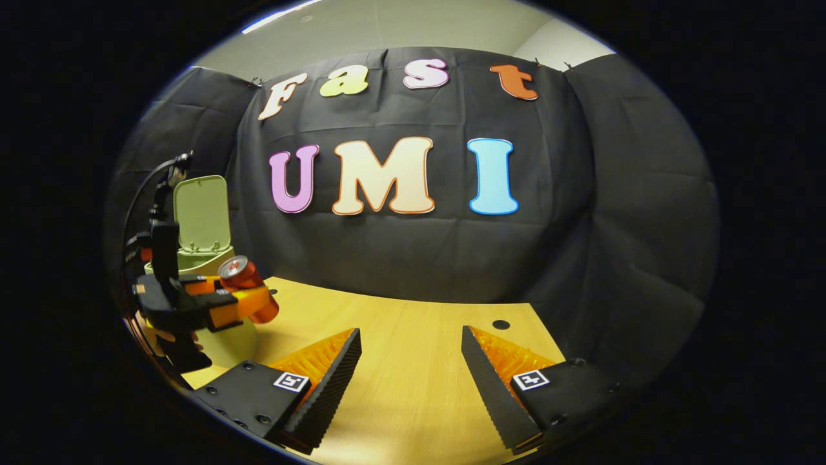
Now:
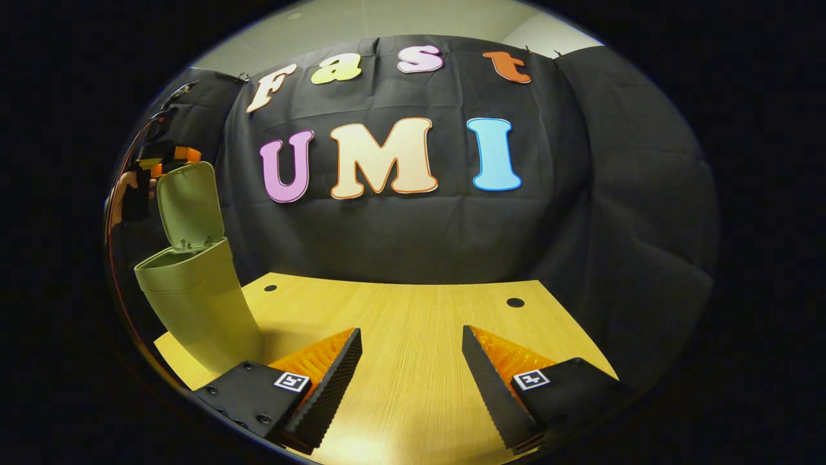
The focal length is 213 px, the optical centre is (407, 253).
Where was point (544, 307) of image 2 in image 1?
[529, 331]
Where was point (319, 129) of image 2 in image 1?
[324, 144]
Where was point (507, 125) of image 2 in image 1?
[508, 146]
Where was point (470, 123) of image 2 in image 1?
[471, 143]
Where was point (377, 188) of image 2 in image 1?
[375, 207]
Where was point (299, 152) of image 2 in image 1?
[305, 165]
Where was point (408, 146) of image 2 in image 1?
[408, 166]
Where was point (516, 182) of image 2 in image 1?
[513, 206]
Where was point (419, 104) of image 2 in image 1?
[421, 123]
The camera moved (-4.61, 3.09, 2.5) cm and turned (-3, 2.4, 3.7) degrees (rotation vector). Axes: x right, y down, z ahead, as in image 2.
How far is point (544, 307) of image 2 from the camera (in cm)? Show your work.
In image 1: (529, 331)
Lens distortion: too large to triangulate
Depth by eye ≈ 45.9 cm
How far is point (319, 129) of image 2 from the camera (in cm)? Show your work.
In image 1: (324, 144)
Lens distortion: too large to triangulate
Depth by eye ≈ 59.9 cm
